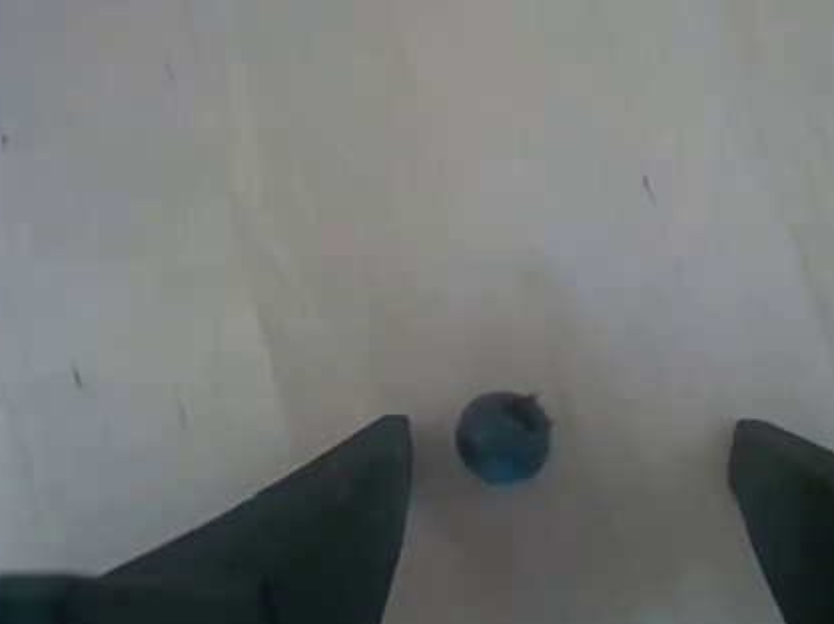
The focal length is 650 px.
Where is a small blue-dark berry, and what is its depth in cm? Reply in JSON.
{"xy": [503, 437], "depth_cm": 10.1}
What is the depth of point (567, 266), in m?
0.107
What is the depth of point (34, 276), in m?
0.110
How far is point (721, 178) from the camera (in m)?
0.108
